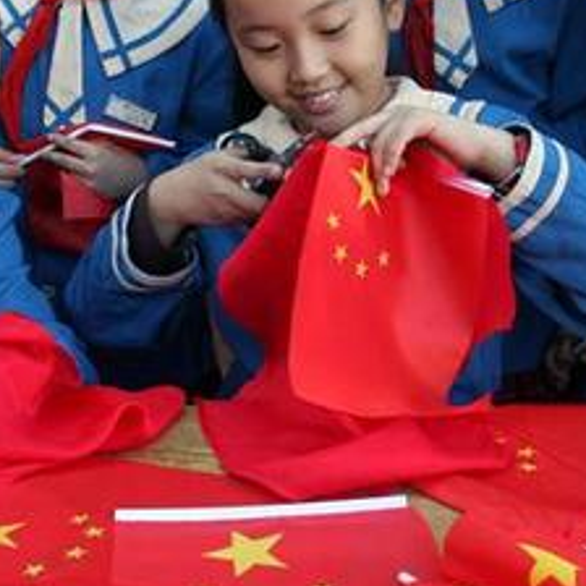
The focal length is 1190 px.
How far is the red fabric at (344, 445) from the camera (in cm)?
114.2
